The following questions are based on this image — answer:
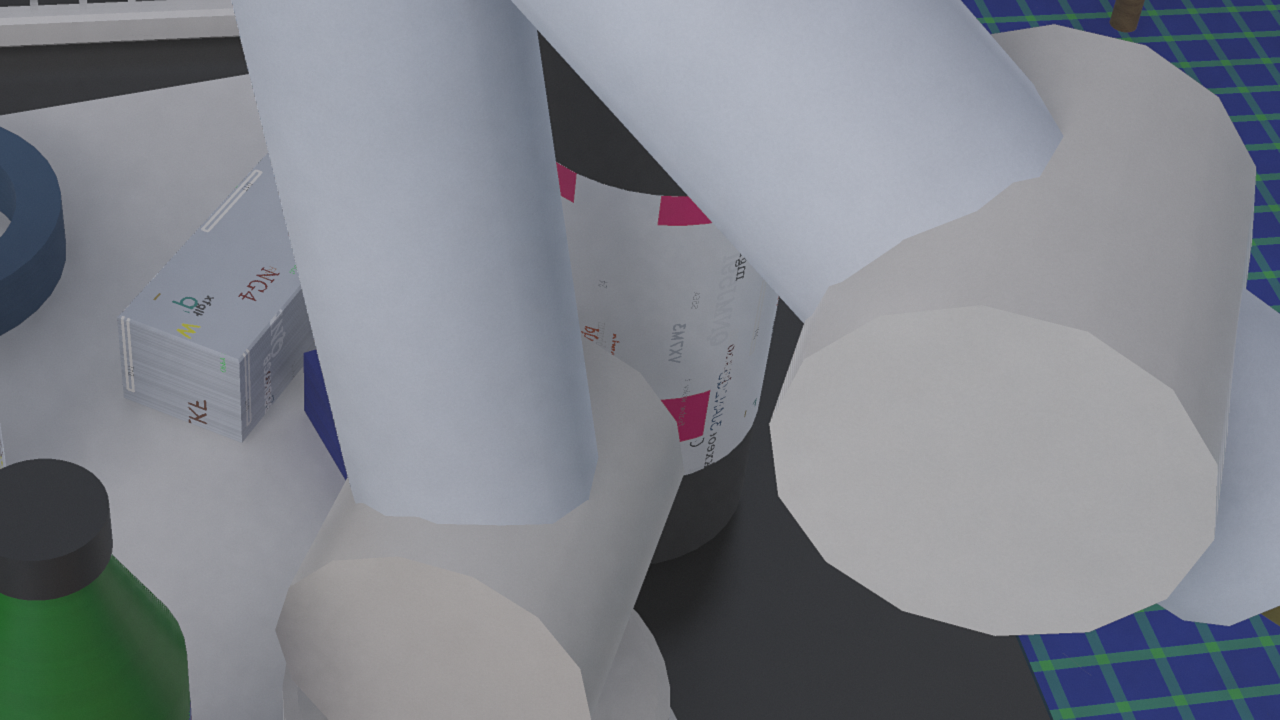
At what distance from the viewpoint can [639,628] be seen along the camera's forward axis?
66.4 centimetres

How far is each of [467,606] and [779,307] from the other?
11.95 inches

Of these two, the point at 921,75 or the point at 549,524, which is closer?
the point at 921,75

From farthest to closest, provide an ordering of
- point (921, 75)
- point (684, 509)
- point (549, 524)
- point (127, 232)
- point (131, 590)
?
1. point (127, 232)
2. point (684, 509)
3. point (549, 524)
4. point (131, 590)
5. point (921, 75)

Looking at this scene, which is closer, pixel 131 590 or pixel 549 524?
pixel 131 590

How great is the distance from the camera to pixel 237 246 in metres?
0.76

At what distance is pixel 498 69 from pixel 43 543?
0.461ft

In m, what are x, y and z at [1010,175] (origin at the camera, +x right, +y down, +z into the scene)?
(0.069, -0.035, 0.421)

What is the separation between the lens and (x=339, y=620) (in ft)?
1.87

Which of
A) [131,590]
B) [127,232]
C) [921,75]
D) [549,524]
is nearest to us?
[921,75]

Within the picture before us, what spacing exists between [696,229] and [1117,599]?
227 mm

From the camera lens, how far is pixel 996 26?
89.20 inches

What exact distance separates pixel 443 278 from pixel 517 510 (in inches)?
3.03

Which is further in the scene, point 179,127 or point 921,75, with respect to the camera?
point 179,127

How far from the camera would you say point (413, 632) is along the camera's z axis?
0.56 meters

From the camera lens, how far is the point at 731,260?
0.65 metres

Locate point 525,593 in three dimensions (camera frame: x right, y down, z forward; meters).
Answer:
(-0.028, 0.057, 0.549)

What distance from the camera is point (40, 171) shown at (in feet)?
2.63

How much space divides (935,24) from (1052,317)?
0.212ft

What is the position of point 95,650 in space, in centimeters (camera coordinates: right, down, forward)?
(-12.1, 6.4, 49.9)

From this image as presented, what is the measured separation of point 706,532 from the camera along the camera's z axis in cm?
73.4

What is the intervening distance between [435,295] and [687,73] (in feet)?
0.37

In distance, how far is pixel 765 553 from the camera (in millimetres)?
740
